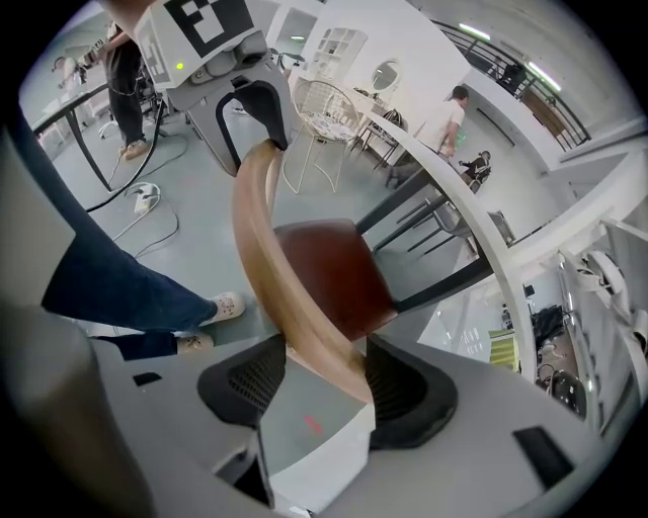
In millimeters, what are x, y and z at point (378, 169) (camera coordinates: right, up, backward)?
(781, 1326, -1973)

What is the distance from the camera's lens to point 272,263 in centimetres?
10.6

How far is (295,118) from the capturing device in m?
1.84

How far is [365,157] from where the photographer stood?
2.01 meters

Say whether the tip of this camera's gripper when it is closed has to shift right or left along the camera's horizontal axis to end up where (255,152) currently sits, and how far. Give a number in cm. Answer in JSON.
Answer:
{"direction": "left", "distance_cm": 6.9}

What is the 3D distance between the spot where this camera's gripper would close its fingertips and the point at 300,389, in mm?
752

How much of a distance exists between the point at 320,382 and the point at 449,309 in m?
1.24

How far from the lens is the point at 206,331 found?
0.53 meters

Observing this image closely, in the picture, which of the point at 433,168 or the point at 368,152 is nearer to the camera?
the point at 433,168

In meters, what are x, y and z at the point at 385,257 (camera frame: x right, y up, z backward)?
(0.485, 0.021, -1.174)

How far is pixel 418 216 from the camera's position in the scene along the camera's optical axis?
28.79 inches

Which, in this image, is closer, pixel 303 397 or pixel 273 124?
pixel 273 124

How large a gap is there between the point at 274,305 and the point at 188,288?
2.498 ft

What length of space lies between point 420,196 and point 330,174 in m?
1.84

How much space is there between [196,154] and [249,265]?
5.069 ft

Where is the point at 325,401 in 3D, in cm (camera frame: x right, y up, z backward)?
(0.5, -70.6, -60.3)

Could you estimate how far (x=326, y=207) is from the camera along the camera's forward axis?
115.2cm

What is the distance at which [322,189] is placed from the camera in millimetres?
1236

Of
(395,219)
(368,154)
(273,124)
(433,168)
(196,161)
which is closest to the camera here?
(273,124)

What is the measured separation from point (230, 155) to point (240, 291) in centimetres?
66.5

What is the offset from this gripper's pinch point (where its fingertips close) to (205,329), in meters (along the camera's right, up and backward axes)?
(-0.516, -0.251, -0.428)

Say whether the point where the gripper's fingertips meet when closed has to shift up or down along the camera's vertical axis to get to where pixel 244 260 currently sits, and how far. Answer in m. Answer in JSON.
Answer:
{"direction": "up", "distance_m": 0.053}

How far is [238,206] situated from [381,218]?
53.3 centimetres

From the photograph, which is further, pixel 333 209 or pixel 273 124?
pixel 333 209

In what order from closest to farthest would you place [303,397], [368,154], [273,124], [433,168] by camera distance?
[273,124], [433,168], [303,397], [368,154]

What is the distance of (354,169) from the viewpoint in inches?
65.62

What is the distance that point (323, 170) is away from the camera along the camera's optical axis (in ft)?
4.55
